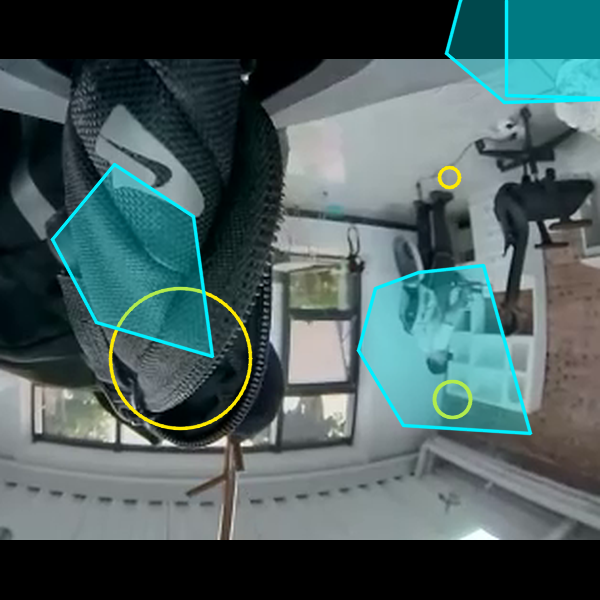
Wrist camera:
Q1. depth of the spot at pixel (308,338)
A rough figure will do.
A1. 3.2 m

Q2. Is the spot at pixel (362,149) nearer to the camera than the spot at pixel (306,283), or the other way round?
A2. The spot at pixel (362,149)

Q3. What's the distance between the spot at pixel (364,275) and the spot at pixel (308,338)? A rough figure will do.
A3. 0.9 m

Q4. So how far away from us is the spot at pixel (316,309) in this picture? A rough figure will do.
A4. 3.2 m

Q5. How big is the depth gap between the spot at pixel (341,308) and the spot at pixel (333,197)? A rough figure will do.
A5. 0.8 m

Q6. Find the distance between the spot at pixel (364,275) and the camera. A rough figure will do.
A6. 3.3 m

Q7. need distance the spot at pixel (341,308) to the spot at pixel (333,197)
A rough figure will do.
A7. 1.3 m

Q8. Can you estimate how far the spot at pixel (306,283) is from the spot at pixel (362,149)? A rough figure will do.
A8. 1.6 m

